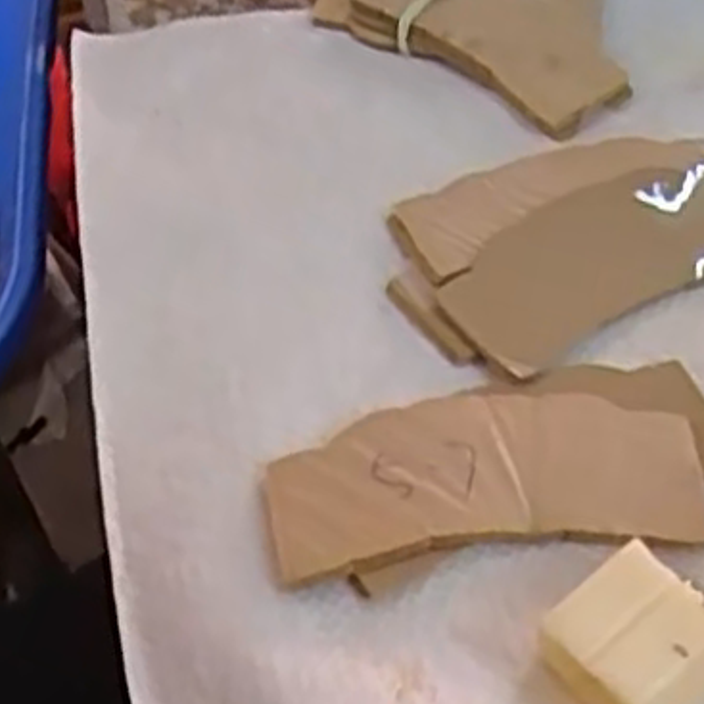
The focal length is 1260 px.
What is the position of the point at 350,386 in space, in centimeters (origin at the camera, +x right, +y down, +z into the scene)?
(0.0, 1.0, 35.9)

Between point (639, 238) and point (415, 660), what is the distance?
0.514ft

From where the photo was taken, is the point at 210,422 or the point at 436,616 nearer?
the point at 436,616

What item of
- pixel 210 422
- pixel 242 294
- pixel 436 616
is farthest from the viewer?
pixel 242 294

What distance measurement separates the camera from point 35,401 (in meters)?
1.301

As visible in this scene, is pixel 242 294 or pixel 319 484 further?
pixel 242 294

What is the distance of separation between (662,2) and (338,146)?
5.89 inches

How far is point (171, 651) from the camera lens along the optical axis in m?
0.314

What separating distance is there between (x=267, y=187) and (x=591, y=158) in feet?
0.364

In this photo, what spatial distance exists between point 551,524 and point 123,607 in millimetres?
111

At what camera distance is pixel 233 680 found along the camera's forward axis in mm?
300

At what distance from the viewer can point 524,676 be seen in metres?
0.296

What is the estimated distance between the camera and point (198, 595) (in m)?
0.317

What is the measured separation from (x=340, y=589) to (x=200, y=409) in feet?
0.235

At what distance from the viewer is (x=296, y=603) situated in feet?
1.022

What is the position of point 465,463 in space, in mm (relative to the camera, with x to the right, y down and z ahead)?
(30, 29, 328)

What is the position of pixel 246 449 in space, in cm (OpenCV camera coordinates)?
(-2.9, 2.7, 34.4)

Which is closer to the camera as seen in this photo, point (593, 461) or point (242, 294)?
point (593, 461)

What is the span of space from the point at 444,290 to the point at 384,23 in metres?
0.145

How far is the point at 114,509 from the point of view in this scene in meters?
0.346

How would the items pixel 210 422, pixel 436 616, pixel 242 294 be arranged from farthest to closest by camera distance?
pixel 242 294 → pixel 210 422 → pixel 436 616

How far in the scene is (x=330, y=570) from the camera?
1.016ft

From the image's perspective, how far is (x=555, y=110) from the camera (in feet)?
1.443
